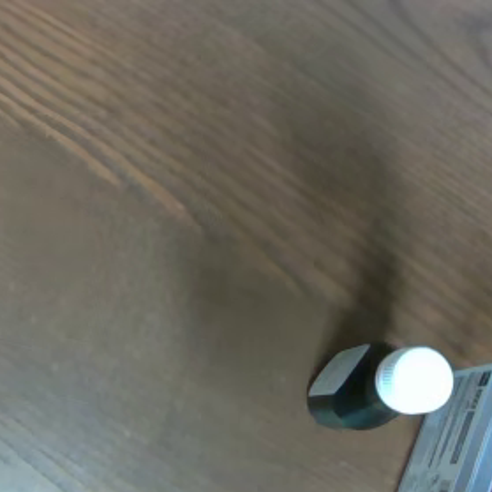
The distance from the camera to the white cap is 0.257 metres.
Width-wise, the white cap comes in at 0.033 metres.
